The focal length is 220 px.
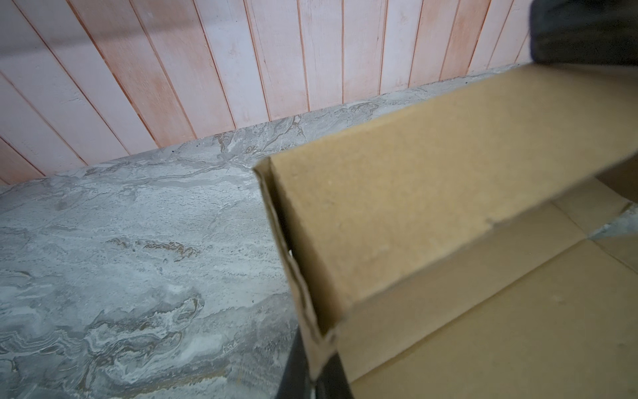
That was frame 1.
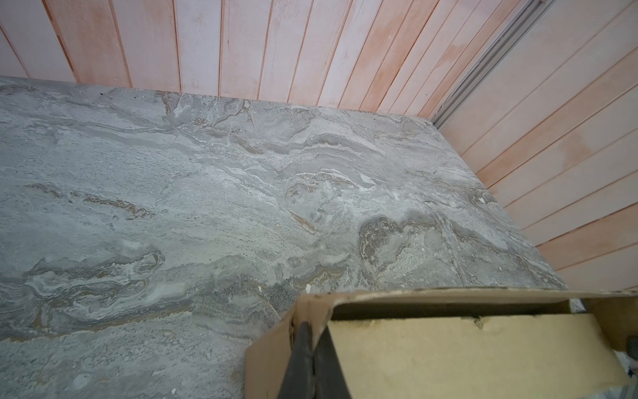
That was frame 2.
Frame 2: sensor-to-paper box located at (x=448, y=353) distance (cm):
12
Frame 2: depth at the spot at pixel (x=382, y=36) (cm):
48
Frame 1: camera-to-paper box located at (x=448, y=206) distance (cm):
5
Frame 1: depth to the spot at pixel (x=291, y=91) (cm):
40
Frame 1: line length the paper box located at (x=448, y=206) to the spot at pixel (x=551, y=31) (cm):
8
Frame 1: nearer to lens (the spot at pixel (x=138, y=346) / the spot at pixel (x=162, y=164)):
spot at pixel (x=138, y=346)
